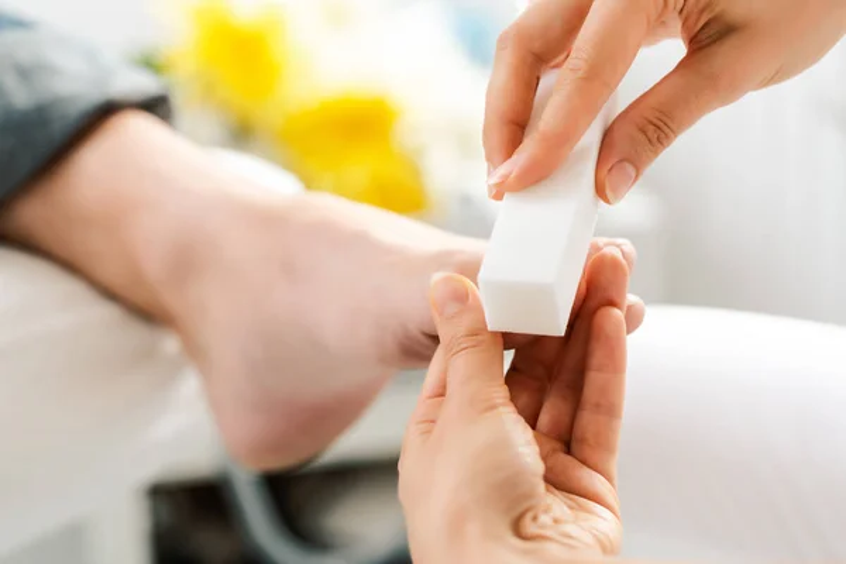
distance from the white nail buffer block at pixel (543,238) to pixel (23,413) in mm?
221mm
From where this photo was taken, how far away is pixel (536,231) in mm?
422mm
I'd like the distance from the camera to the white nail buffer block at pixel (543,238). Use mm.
418mm
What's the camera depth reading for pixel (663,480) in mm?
495mm
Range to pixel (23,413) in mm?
533mm
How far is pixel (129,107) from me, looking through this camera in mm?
601mm
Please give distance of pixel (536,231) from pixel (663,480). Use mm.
119mm
